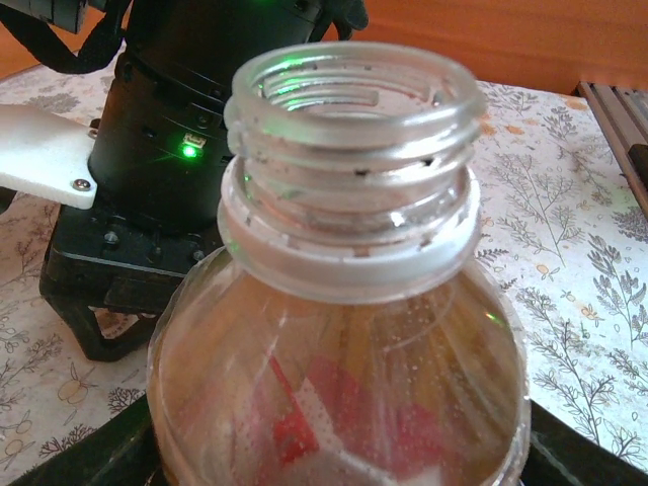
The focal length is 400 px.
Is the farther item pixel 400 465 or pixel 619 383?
pixel 619 383

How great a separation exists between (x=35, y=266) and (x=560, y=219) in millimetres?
397

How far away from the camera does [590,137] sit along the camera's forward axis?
0.45 meters

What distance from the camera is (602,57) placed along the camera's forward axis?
1.822 ft

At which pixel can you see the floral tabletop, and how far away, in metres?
(567, 254), 0.297 metres

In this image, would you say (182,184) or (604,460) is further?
(182,184)

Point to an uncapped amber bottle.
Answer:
(339,385)

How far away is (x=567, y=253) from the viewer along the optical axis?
29.8 centimetres

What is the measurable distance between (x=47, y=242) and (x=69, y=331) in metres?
0.09

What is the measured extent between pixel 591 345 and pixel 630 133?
35.3cm

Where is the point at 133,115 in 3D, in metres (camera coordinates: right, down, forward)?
(-0.065, -0.043, 0.132)

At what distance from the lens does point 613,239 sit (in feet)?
1.03

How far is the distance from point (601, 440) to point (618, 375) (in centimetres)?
4.7

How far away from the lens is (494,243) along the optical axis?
0.30 metres

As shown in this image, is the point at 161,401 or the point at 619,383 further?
the point at 619,383

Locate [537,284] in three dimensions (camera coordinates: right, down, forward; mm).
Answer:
(148, 29, 273)

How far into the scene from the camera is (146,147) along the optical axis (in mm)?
135

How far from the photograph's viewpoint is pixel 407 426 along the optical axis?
0.216 ft

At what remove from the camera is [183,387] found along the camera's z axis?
7.2 cm
